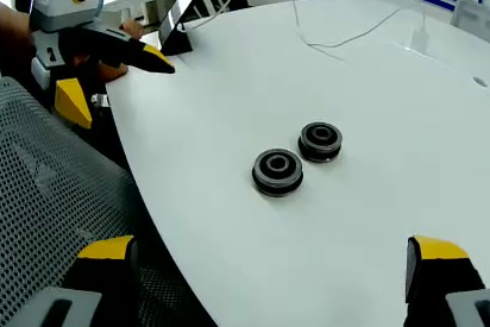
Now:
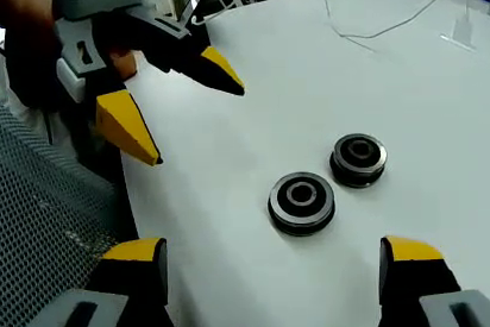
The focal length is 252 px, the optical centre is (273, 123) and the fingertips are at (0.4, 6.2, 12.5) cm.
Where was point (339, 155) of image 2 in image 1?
[305, 136]
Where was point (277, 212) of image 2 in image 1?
[259, 175]
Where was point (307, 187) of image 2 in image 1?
[282, 158]
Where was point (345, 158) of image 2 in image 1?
[309, 139]
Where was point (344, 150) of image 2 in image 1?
[308, 133]
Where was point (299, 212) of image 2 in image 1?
[276, 176]
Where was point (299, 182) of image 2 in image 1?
[276, 155]
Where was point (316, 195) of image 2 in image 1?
[289, 164]
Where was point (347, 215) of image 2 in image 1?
[312, 182]
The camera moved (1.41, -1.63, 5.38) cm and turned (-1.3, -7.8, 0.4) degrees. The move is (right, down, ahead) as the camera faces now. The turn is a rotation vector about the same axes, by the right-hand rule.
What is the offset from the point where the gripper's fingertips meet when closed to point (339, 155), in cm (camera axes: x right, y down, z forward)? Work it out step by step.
Same point in image 1: (305, 136)
Lens distortion: small
With the camera's turn undone = (305, 136) rotated by (1.3, 7.8, -0.4) degrees = (341, 130)
Disparity in y = 130 - 155 = -25 px
Pixels from centre = 130 - 123 = 7 px
Depth = (focal length · move down - pixels from centre · move ahead) / disparity = (252 · (-1.63) - 7 · 5.38) / (-25) = (-410.76 - 37.66) / (-25) = -448.42 / (-25) = 17.9 cm
Right of the camera ≈ 4.9 cm
Down from the camera ≈ 2.4 cm
Offset = (right, down, depth) - fingertips = (4.9, 2.4, 17.9) - (0.4, 6.2, 12.5) = (4.5, -3.8, 5.4) cm
Between the fingers? no
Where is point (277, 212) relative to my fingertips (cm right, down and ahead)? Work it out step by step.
Same point in image 1: (259, 175)
Lens distortion: small
With the camera's turn undone = (259, 175) rotated by (1.3, 7.8, -0.4) degrees = (294, 169)
Disparity in y = 169 - 212 = -43 px
Pixels from centre = 169 - 123 = 46 px
Depth = (focal length · move down - pixels from centre · move ahead) / disparity = (252 · (-1.63) - 46 · 5.38) / (-43) = (-410.76 - 247.48) / (-43) = -658.24 / (-43) = 15.3 cm
Right of the camera ≈ 0.3 cm
Down from the camera ≈ 5.7 cm
Offset = (right, down, depth) - fingertips = (0.3, 5.7, 15.3) - (0.4, 6.2, 12.5) = (-0.1, -0.5, 2.8) cm
Between the fingers? no
